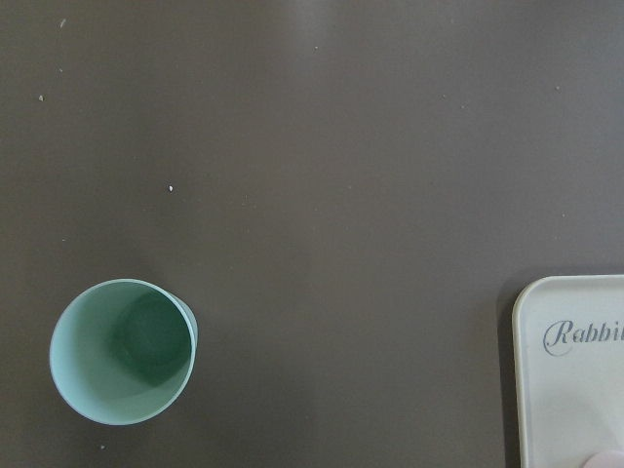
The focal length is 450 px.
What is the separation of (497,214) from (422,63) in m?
0.136

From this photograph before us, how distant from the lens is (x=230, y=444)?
324 millimetres

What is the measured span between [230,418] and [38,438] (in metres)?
0.131

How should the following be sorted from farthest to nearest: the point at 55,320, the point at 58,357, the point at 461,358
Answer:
1. the point at 461,358
2. the point at 55,320
3. the point at 58,357

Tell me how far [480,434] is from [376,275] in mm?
145

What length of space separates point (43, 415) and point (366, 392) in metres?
0.228

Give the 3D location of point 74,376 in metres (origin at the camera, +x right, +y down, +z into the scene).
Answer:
(-0.133, 0.078, 0.253)

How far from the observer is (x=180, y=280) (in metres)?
0.331

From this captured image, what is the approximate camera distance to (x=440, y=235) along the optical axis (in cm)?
35.7

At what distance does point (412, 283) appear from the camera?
35.1 cm

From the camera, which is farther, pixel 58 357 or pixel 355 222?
pixel 355 222

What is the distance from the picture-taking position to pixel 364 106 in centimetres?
35.9

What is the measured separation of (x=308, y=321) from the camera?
33.8 cm

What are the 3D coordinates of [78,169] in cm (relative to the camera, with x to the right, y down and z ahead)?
(-17.0, -4.9, 32.9)

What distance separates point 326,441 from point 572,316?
21.8 centimetres

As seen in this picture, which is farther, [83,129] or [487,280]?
[487,280]

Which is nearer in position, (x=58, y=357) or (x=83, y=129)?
(x=58, y=357)

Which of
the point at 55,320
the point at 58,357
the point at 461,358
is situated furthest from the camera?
the point at 461,358

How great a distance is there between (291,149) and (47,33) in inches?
7.87

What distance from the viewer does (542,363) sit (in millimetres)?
355

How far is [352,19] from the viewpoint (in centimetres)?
36.4

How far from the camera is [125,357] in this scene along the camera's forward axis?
31.7cm

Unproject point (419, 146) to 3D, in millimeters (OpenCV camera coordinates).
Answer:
(85, -72, 361)
